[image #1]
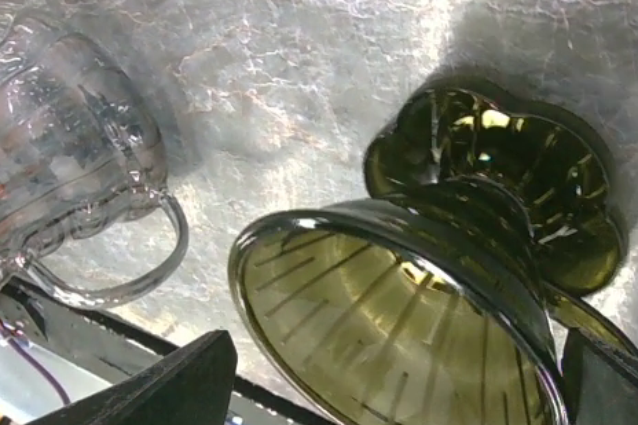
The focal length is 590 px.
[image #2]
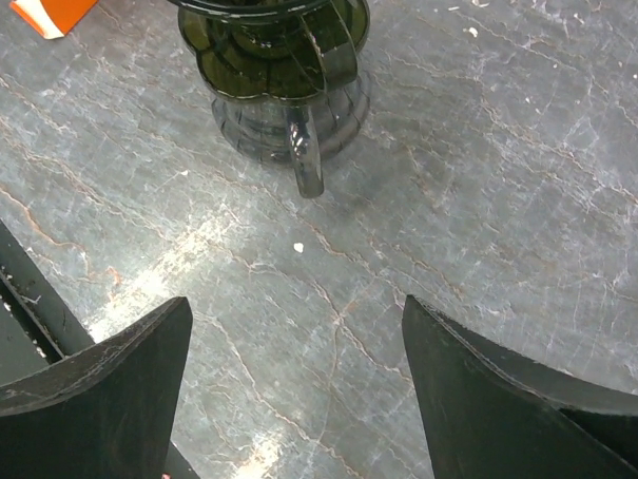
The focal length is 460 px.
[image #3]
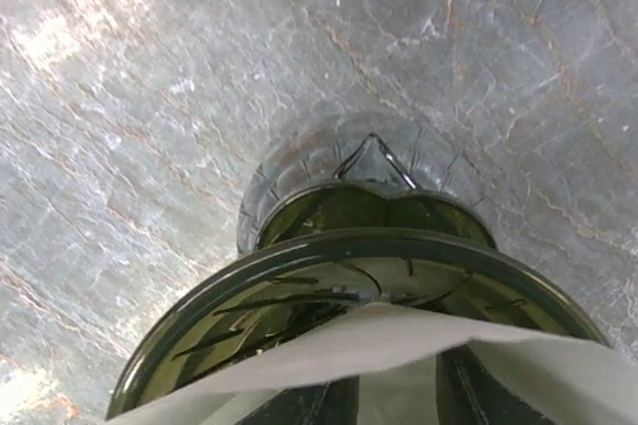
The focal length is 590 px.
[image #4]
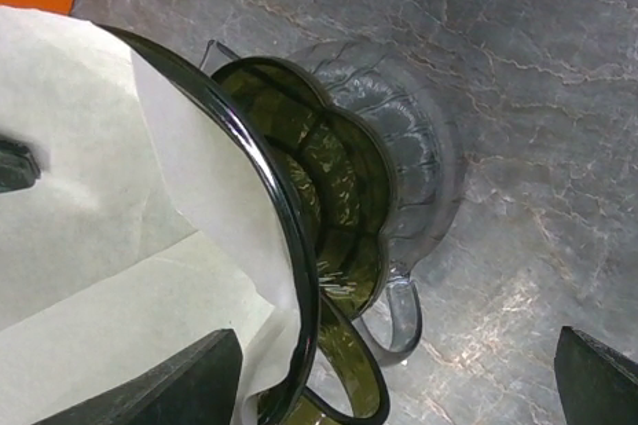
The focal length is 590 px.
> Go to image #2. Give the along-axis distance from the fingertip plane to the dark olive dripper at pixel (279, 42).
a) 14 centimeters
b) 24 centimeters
a) 14 centimeters
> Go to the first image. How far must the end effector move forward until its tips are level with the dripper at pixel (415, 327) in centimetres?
2 centimeters.
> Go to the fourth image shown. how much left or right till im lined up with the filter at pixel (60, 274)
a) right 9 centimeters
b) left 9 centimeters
b) left 9 centimeters
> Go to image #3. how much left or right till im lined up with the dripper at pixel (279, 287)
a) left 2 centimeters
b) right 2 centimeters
a) left 2 centimeters
